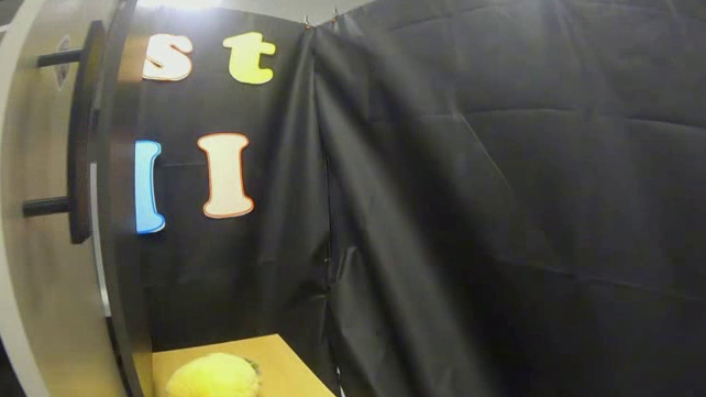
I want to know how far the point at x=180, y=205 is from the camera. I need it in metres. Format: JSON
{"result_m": 0.924}
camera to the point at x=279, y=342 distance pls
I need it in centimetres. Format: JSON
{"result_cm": 87.1}
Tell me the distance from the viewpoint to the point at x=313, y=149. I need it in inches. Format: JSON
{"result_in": 47.0}
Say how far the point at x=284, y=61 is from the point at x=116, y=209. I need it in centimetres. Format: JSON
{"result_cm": 113.4}
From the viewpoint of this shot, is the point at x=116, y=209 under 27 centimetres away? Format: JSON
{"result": false}
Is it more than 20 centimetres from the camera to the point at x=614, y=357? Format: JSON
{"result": true}
